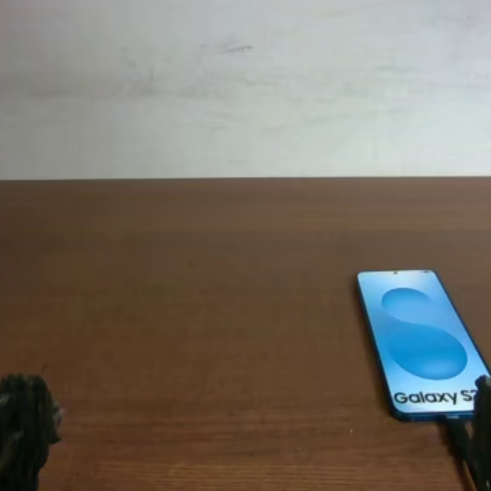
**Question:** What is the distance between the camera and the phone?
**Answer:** Approximately 31.8cm

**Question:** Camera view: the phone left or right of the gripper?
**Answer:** Right

